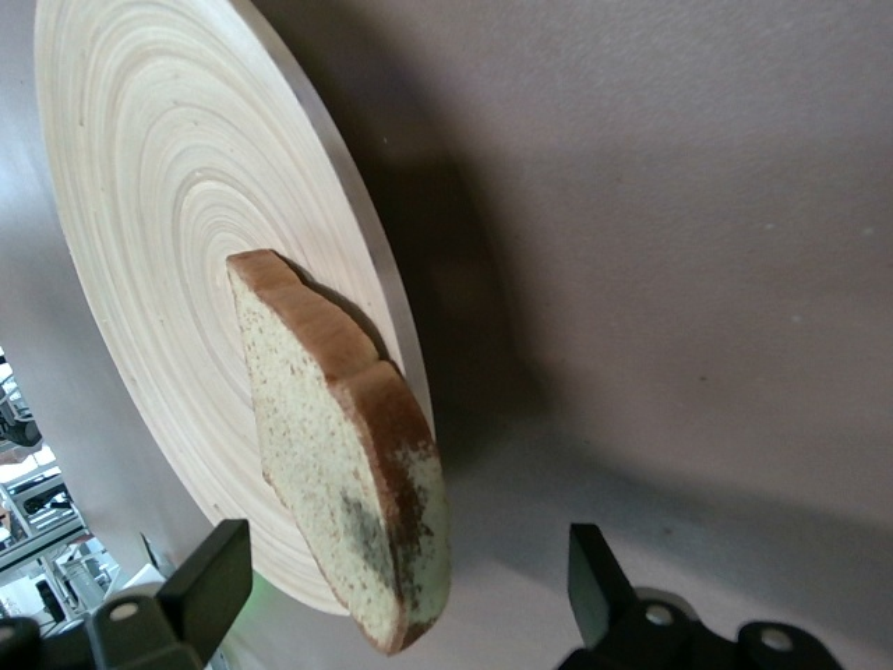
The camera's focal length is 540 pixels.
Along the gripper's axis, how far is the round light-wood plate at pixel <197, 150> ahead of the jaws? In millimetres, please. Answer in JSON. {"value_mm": 81}
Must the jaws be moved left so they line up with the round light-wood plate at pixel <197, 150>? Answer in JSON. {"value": true}
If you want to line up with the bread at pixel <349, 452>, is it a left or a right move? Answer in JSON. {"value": "left"}
